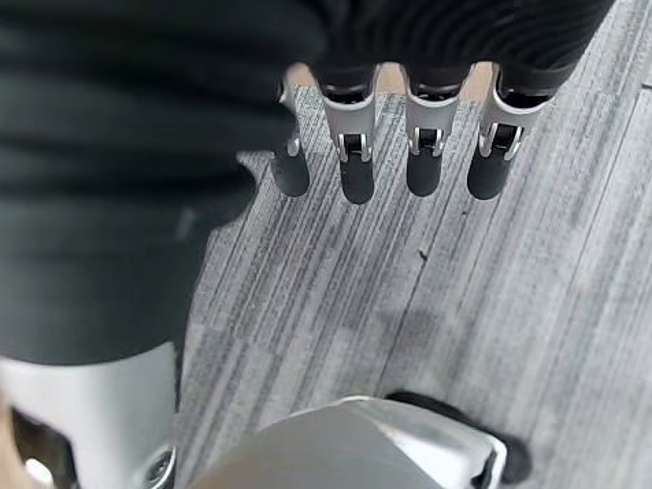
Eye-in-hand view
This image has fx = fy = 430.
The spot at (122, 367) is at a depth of 62 mm.
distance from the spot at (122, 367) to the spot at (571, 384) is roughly 539 mm
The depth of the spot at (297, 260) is 600 mm.
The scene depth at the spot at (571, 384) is 478 mm.
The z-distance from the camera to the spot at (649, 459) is 440 mm.
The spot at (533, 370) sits 492 mm from the camera.
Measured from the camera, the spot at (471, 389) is 502 mm away.
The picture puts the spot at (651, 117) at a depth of 540 mm.
